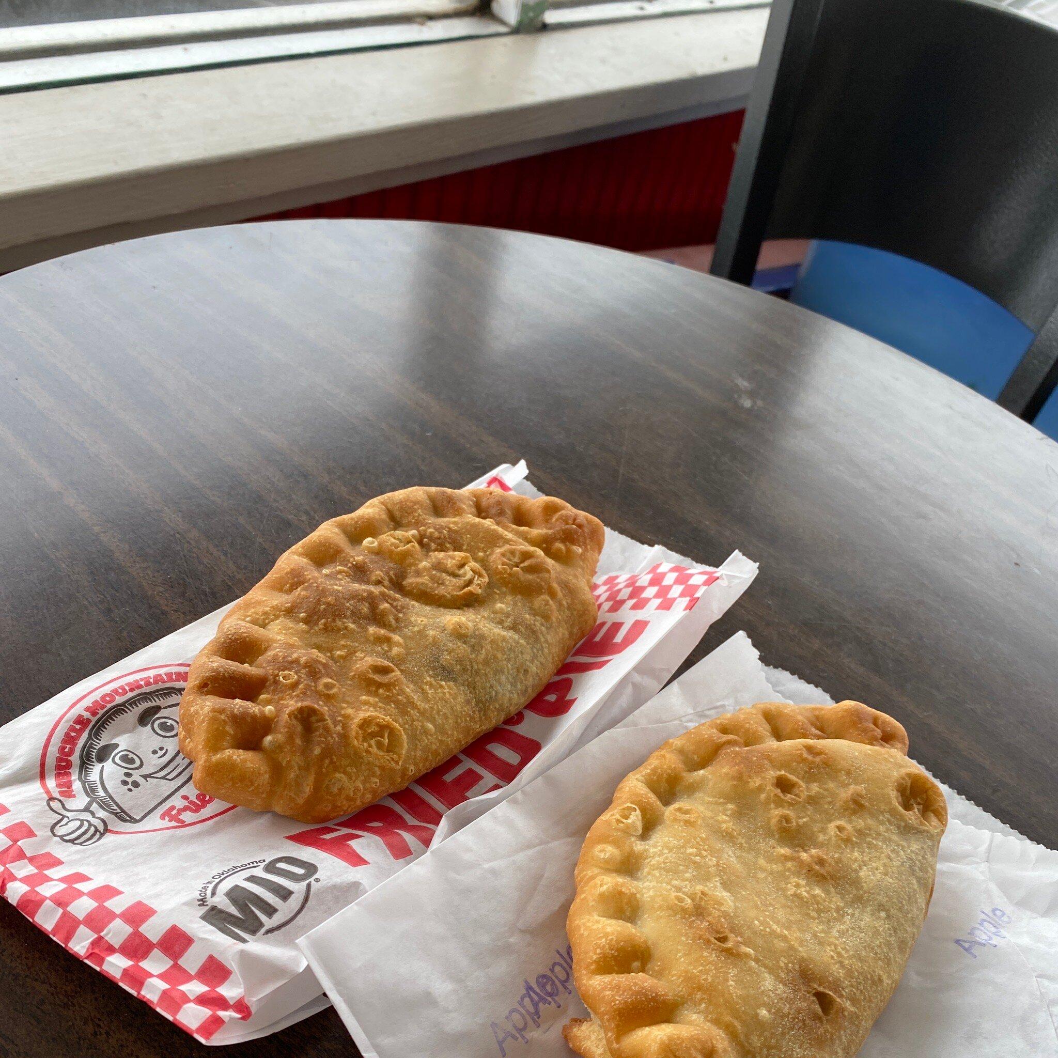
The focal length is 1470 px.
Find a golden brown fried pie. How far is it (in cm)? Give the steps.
Position in the image: (386, 647)
Opposite edges: (196, 767), (596, 519)
Apparent span = √((596 − 196)² + (767 − 519)²) = 471 px
Physical span ≈ 13.5 cm
Distance = focal length × physical span / apparent span = 1470 × 13.5 / 471 = 42.1 cm
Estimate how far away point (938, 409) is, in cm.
61.0
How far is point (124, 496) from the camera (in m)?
0.494
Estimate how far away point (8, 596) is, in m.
0.447
